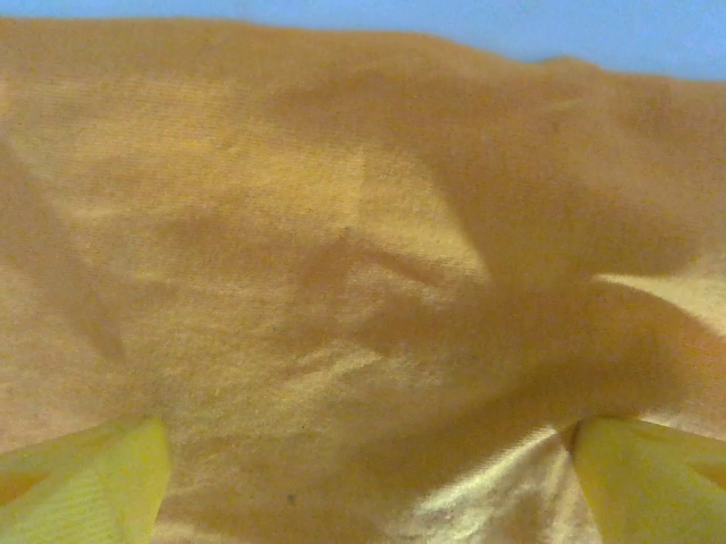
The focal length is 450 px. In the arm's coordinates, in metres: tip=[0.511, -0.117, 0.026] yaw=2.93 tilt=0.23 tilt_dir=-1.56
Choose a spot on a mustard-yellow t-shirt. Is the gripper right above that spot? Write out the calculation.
Mustard-yellow t-shirt: at (340, 227)
Spot straight below the gripper: (371, 437)
Offset right in the picture ≈ -0.006 m
Offset up in the picture ≈ 0.045 m
Picture right, in the arm's axes = (cos(yaw), sin(yaw)) = (cos(2.93), sin(2.93)) = (-0.978, 0.210)
Picture up, in the arm's axes = (-sin(yaw), cos(yaw)) = (-0.210, -0.978)
Move = offset right · picture right + offset up · picture up = -0.006 · (-0.978, 0.210) + 0.045 · (-0.210, -0.978) = (-0.004, -0.045) m
Goal = tip + move = (0.511, -0.117) + (-0.004, -0.045) = (0.507, -0.162) m
Length of the move = √((-0.004)² + (-0.045)²) = 0.045 m
Lined up (within 0.02 m)? 0.045 ≥ 0.02, so no
